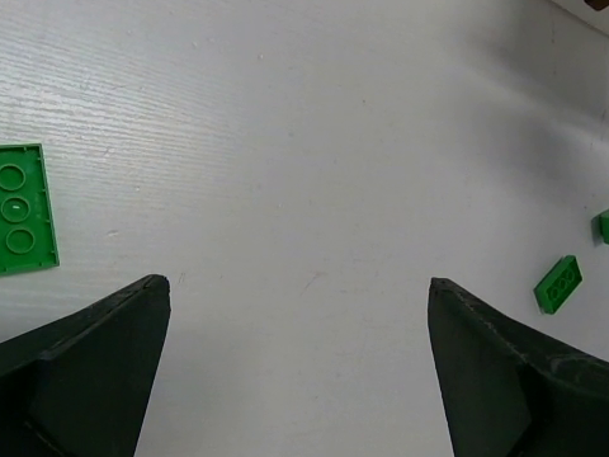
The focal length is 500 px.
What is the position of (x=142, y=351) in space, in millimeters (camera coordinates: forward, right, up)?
(129, -42, -32)

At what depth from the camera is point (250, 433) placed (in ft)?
1.100

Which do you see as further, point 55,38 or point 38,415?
point 55,38

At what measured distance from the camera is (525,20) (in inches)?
19.00

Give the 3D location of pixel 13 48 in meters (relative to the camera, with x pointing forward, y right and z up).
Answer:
(0.258, -0.150, 0.093)

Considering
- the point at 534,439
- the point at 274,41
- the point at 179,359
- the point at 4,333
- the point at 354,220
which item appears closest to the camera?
the point at 534,439

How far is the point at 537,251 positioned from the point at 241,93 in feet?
1.140

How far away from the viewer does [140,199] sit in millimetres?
294

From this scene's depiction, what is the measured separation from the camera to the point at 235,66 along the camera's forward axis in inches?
12.73

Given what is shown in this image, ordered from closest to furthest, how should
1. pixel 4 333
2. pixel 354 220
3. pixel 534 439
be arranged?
pixel 534 439, pixel 4 333, pixel 354 220

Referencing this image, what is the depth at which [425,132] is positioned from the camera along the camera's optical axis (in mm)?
414

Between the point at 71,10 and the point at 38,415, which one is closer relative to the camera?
the point at 38,415

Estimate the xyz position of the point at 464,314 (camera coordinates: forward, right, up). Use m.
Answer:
(0.112, 0.036, -0.019)

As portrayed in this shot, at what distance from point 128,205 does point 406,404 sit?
0.273m

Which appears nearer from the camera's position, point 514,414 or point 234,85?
point 514,414

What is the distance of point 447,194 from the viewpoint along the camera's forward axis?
16.90 inches

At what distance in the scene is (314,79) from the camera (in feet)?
1.164

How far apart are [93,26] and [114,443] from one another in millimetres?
243

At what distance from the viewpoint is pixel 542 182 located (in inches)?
19.84

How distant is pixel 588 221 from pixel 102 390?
0.577m

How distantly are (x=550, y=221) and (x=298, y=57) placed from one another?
0.327 metres

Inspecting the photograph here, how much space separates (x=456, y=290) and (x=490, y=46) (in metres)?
0.398

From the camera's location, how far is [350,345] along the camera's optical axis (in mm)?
378
